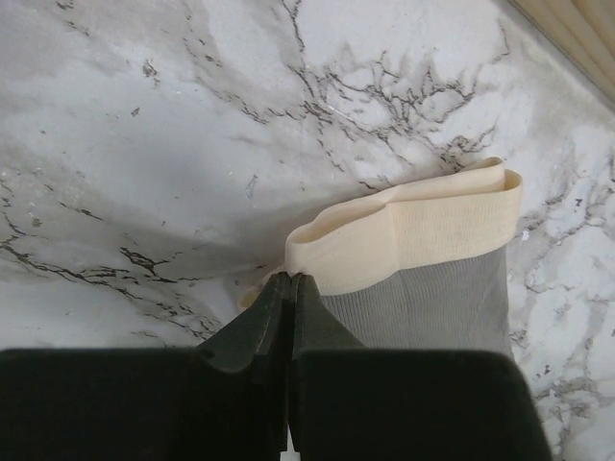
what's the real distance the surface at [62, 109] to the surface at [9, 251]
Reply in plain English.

Around 0.053m.

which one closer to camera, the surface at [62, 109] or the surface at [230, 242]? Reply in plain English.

It's the surface at [62, 109].

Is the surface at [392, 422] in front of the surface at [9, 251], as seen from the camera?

Yes.

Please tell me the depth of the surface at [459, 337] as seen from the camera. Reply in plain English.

I'd estimate 0.235m.

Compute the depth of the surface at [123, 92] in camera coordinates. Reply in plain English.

Estimated at 0.126m.

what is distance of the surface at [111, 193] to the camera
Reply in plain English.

Maybe 0.135m.

